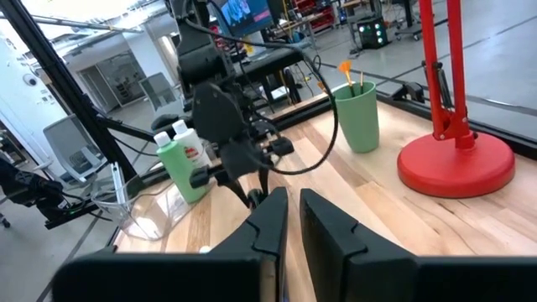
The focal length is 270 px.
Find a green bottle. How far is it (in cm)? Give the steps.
Position in the image: (178, 164)
Endpoints: (159, 132), (198, 199)
Apparent size = √((198 − 159)² + (199 − 132)²) = 78 px
True size ≈ 17.0 cm
Distance = focal length × true size / apparent size = 270 × 17.0 / 78 = 58.8 cm
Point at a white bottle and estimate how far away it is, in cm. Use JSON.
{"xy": [187, 138], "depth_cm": 60.0}
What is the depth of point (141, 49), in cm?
468.0
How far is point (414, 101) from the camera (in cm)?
62.6
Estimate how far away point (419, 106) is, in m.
0.597
